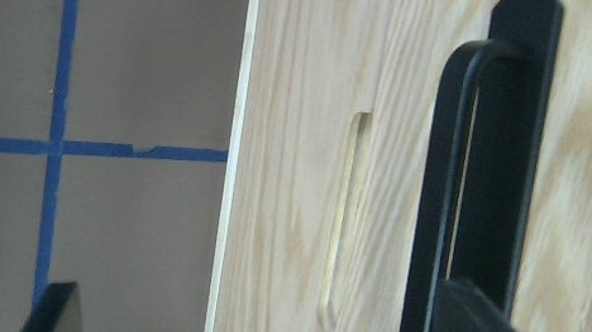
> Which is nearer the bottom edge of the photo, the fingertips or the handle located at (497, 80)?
The fingertips
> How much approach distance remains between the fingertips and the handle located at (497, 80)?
3.1 in
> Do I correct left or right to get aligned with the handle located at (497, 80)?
Right
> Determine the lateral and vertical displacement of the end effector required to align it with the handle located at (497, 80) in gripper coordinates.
Right: 3.7 in; up: 2.1 in
